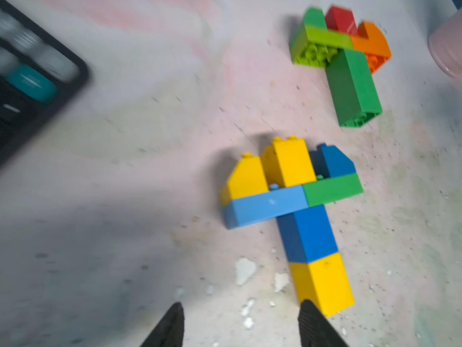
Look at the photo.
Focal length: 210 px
| front-most of the black calculator at pixel (19, 74), the long green brick at pixel (354, 92) | the black calculator |
| the yellow brick at pixel (321, 282) width across | 4.2 cm |
| real distance the long green brick at pixel (354, 92) to the black calculator at pixel (19, 74) | 28.6 cm |
